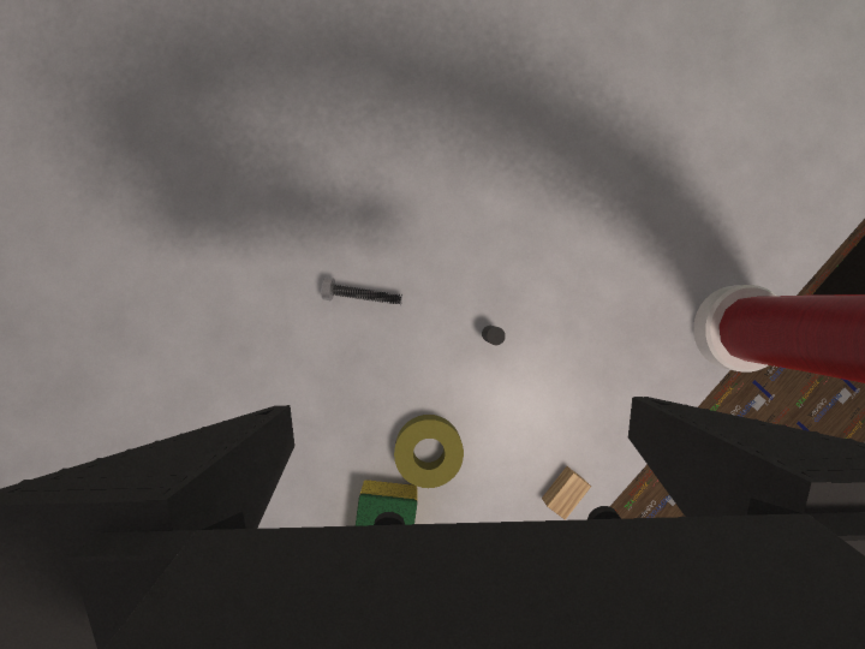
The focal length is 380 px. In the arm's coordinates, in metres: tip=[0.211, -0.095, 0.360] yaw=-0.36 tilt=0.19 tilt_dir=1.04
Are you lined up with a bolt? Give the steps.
Bolt: pixel (355, 292)
Spot straight below the gripper: (430, 343)
Gap right in the picture ≈ -0.074 m
Gap up in the picture ≈ 0.054 m
Picture right, in the arm's axes = (cos(yaw), sin(yaw)) = (cos(-0.36), sin(-0.36)) = (0.936, -0.352)
Picture up, in the arm's axes = (-sin(yaw), cos(yaw)) = (0.352, 0.936)
Move = gap right × picture right + gap up × picture up = -0.074 × (0.936, -0.352) + 0.054 × (0.352, 0.936) = (-0.050, 0.077) m
New position = tip + move = (0.211, -0.095) + (-0.050, 0.077) = (0.161, -0.018) m
Distance to move = √((-0.050)² + 0.077²) = 0.092 m
Lined up (within 0.02 m)? 0.092 ≥ 0.02, so no
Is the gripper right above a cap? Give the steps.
Cap: pixel (493, 334)
Spot straight below the gripper: (430, 343)
Gap right in the picture ≈ 0.060 m
Gap up in the picture ≈ 0.010 m
Picture right, in the arm's axes = (cos(yaw), sin(yaw)) = (cos(-0.36), sin(-0.36)) = (0.936, -0.352)
Picture up, in the arm's axes = (-sin(yaw), cos(yaw)) = (0.352, 0.936)
Move = gap right × picture right + gap up × picture up = 0.060 × (0.936, -0.352) + 0.010 × (0.352, 0.936) = (0.060, -0.012) m
New position = tip + move = (0.211, -0.095) + (0.060, -0.012) = (0.271, -0.107) m
Distance to move = √(0.060² + (-0.012)²) = 0.061 m
Lined up (within 0.02 m)? 0.061 ≥ 0.02, so no
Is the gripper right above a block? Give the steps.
Block: pixel (566, 493)
Spot straight below the gripper: (430, 343)
Gap right in the picture ≈ 0.135 m
Gap up in the picture ≈ -0.155 m
Picture right, in the arm's axes = (cos(yaw), sin(yaw)) = (cos(-0.36), sin(-0.36)) = (0.936, -0.352)
Picture up, in the arm's axes = (-sin(yaw), cos(yaw)) = (0.352, 0.936)
Move = gap right × picture right + gap up × picture up = 0.135 × (0.936, -0.352) + (-0.155) × (0.352, 0.936) = (0.072, -0.193) m
New position = tip + move = (0.211, -0.095) + (0.072, -0.193) = (0.283, -0.288) m
Distance to move = √(0.072² + (-0.193)²) = 0.206 m
Lined up (within 0.02 m)? 0.206 ≥ 0.02, so no
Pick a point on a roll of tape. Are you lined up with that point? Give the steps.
Roll of tape: pixel (430, 469)
Spot straight below the gripper: (430, 343)
Gap right in the picture ≈ -0.003 m
Gap up in the picture ≈ -0.125 m
Picture right, in the arm's axes = (cos(yaw), sin(yaw)) = (cos(-0.36), sin(-0.36)) = (0.936, -0.352)
Picture up, in the arm's axes = (-sin(yaw), cos(yaw)) = (0.352, 0.936)
Move = gap right × picture right + gap up × picture up = -0.003 × (0.936, -0.352) + (-0.125) × (0.352, 0.936) = (-0.047, -0.116) m
New position = tip + move = (0.211, -0.095) + (-0.047, -0.116) = (0.164, -0.211) m
Distance to move = √((-0.047)² + (-0.116)²) = 0.125 m
Lined up (within 0.02 m)? 0.125 ≥ 0.02, so no
